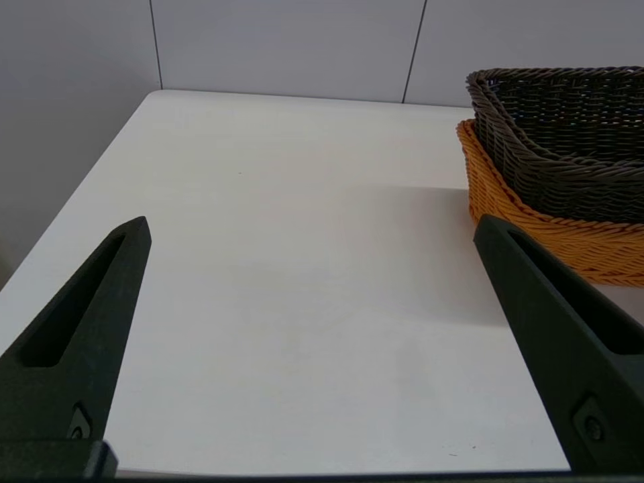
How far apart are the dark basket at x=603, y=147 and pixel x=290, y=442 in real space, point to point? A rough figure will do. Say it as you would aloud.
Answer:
forty-nine centimetres
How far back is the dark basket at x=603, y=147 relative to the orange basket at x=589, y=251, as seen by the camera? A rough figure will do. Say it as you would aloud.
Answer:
sixteen centimetres
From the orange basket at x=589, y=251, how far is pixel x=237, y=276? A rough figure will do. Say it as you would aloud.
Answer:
twenty-nine centimetres
